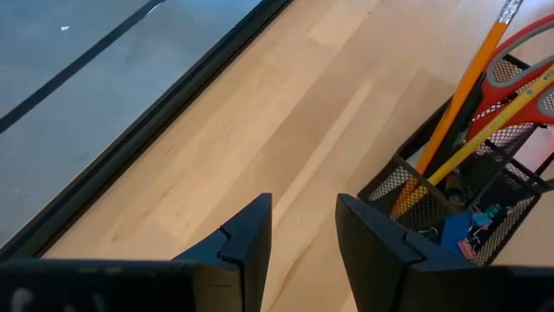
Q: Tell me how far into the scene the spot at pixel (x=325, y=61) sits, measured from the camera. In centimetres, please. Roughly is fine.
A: 34 centimetres
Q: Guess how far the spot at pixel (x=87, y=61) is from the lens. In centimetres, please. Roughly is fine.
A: 147 centimetres
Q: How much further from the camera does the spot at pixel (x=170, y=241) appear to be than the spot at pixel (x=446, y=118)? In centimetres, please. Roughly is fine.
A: 6 centimetres
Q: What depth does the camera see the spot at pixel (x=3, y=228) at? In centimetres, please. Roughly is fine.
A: 110 centimetres
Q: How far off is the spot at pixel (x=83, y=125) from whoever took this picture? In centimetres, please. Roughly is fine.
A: 130 centimetres
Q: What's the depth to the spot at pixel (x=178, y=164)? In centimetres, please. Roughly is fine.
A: 28 centimetres
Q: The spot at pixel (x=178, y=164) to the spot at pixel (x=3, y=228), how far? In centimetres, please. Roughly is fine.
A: 131 centimetres
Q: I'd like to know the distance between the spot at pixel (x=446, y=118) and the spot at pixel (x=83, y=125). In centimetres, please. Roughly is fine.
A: 152 centimetres
